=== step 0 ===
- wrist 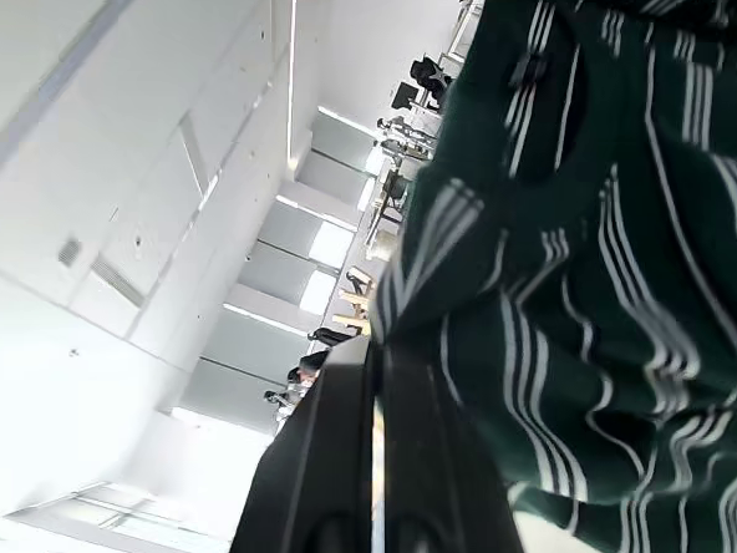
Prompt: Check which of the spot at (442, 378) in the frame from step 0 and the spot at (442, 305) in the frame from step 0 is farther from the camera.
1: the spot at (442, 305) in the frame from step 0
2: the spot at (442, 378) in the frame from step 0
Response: 1: the spot at (442, 305) in the frame from step 0

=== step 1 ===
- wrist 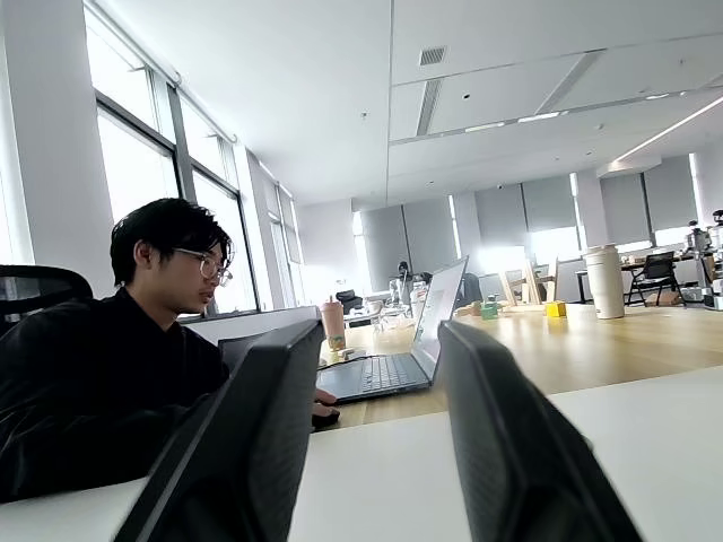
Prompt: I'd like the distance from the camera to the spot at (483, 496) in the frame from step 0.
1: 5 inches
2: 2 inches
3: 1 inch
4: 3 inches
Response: 2: 2 inches

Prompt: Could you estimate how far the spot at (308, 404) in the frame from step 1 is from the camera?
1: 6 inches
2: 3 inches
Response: 2: 3 inches

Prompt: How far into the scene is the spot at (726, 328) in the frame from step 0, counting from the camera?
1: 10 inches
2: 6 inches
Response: 2: 6 inches

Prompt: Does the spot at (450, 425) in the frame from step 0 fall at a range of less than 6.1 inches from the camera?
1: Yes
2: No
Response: 1: Yes

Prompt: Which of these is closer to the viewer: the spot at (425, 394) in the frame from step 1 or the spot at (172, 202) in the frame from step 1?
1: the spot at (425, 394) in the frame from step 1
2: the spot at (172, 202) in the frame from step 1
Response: 1: the spot at (425, 394) in the frame from step 1

